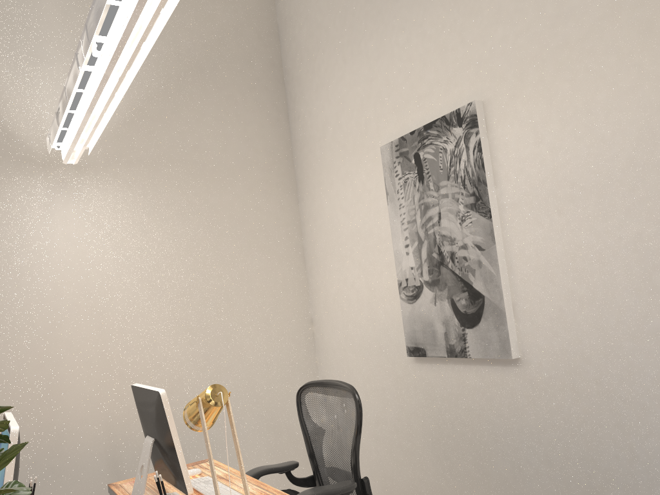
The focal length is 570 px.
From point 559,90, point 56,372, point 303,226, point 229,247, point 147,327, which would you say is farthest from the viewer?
point 303,226

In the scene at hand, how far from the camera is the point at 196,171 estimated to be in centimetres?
379

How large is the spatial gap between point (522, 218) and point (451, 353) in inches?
30.5

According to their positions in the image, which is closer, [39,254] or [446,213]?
[446,213]

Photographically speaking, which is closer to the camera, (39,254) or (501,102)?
(501,102)

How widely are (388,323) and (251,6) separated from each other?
8.35 ft

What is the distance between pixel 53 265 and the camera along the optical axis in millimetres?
3260

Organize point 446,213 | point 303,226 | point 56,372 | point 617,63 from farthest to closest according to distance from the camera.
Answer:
point 303,226, point 56,372, point 446,213, point 617,63

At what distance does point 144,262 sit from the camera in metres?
3.53

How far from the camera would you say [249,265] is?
12.8 ft

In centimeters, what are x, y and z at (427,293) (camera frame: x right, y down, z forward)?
(51, 19, 297)

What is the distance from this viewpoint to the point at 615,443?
7.17ft

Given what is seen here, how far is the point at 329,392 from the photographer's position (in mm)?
2872

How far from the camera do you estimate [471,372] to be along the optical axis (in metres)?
2.80

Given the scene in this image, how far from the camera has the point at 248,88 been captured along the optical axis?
408cm

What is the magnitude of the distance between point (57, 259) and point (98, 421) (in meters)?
0.96

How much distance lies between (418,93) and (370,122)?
44cm

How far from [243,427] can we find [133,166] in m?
1.81

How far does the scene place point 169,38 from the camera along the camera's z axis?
3817 millimetres

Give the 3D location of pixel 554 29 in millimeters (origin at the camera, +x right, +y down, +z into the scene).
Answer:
(907, -916, 2307)

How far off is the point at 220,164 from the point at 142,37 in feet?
6.78

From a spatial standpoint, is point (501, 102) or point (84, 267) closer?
point (501, 102)

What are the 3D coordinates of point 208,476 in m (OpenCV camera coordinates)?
(-0.56, 1.02, 2.65)
